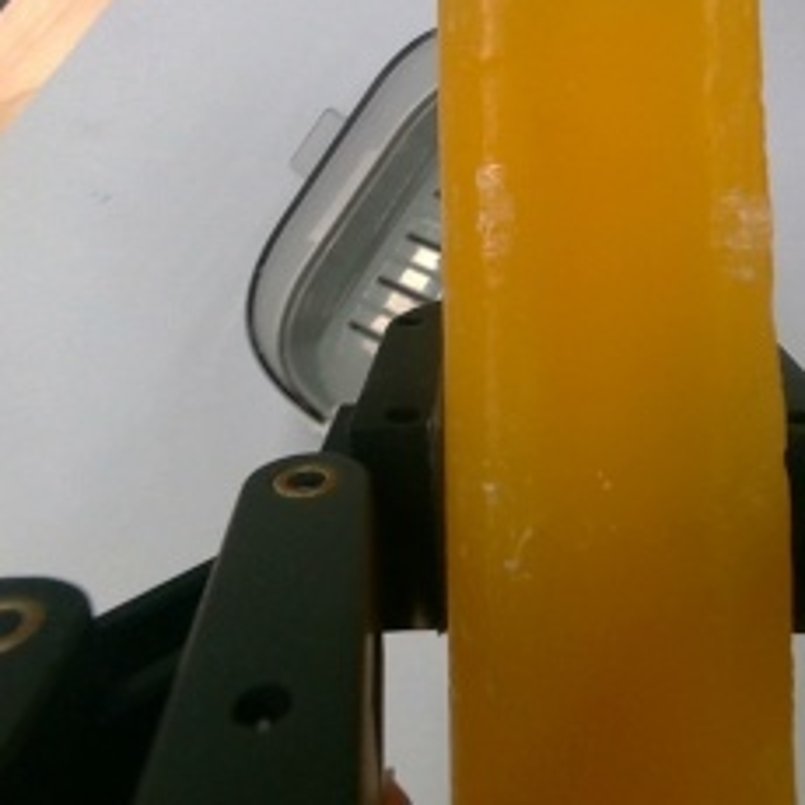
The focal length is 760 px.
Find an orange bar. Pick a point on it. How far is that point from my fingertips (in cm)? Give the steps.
Where the fingertips would meet: at (551, 352), depth ≈ 10.8 cm
Orange bar: at (617, 505), depth ≈ 7.4 cm
Forward = object depth - fingertip depth = 7.4 - 10.8 = -3.4 cm
Right of the fingertips ≈ 0.5 cm
Down from the fingertips ≈ 1.6 cm
Straight-line distance = sqrt(forward^2 + right^2 + down^2) = sqrt((-3.4)^2 + 0.5^2 + 1.6^2) = 3.8 cm
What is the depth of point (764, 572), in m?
0.075
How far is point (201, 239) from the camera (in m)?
0.274
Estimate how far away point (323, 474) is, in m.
0.078
